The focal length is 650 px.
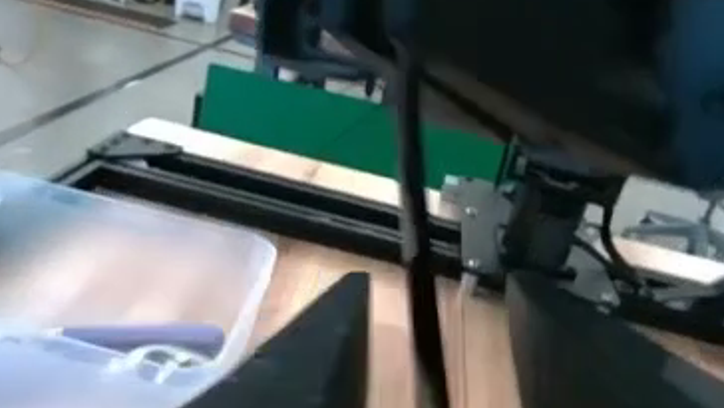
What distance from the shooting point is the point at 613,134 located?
0.11 metres

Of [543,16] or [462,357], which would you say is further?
[462,357]

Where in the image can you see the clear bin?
(24,295)

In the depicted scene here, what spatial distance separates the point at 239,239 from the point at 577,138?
11.50 inches

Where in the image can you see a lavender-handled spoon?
[134, 339]

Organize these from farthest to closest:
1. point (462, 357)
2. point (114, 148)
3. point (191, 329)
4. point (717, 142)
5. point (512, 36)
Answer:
point (114, 148)
point (462, 357)
point (191, 329)
point (717, 142)
point (512, 36)

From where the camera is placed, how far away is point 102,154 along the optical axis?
1.778 feet

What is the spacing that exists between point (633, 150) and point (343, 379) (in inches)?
2.86

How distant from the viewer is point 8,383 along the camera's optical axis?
0.28 metres

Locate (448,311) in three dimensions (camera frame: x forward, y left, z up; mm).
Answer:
(474, -64, -79)

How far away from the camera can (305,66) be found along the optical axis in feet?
0.62

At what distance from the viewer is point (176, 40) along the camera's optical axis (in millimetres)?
4488

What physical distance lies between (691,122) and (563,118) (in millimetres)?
30

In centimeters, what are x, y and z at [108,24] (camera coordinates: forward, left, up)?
(448.4, 175.0, 123.9)

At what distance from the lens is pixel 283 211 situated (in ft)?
1.73

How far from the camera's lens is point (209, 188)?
0.55m

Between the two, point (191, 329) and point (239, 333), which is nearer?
point (239, 333)

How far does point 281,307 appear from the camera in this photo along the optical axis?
0.43 m
